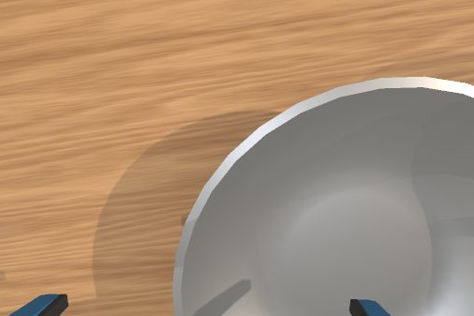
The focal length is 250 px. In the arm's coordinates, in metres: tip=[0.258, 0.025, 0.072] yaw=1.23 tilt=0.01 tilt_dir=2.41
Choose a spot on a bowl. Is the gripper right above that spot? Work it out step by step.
Bowl: at (342, 233)
Where the gripper would land: (215, 273)
Gap right in the image ≈ 0.054 m
Gap up in the image ≈ 0.013 m
Image right, in the arm's axes = (cos(yaw), sin(yaw)) = (cos(1.23), sin(1.23)) = (0.334, 0.942)
Image up, in the arm's axes = (-sin(yaw), cos(yaw)) = (-0.942, 0.334)
Move = gap right * image right + gap up * image up = 0.054 * (0.334, 0.942) + 0.013 * (-0.942, 0.334) = (0.006, 0.055) m
Target = tip + move = (0.258, 0.025) + (0.006, 0.055) = (0.264, 0.080) m
Distance to move = sqrt(0.006^2 + 0.055^2) = 0.055 m
Lined up (within 0.02 m)? 0.055 >= 0.02, so no
